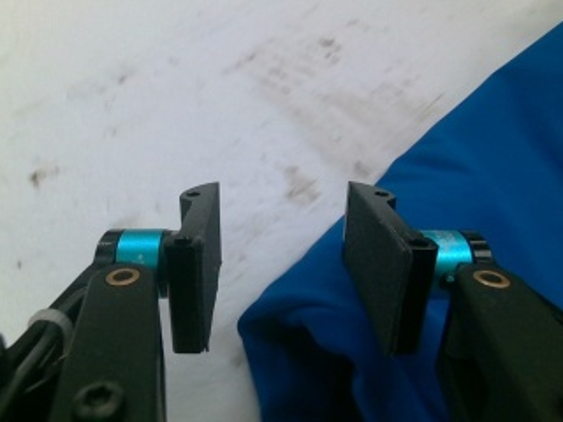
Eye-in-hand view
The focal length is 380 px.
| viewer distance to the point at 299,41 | 0.242 metres |
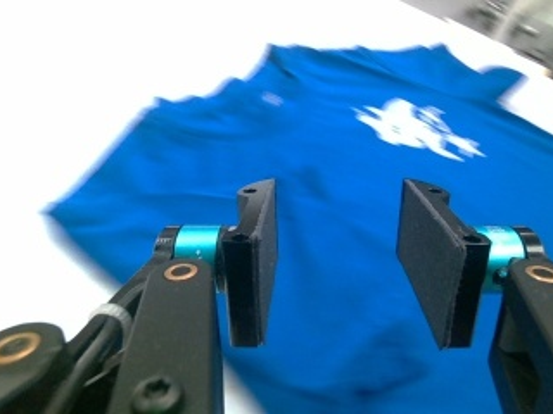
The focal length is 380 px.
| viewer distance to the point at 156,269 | 0.074 metres |
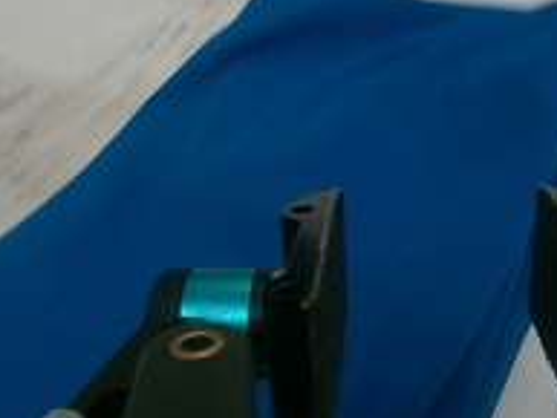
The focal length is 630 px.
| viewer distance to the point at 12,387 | 0.189 metres |
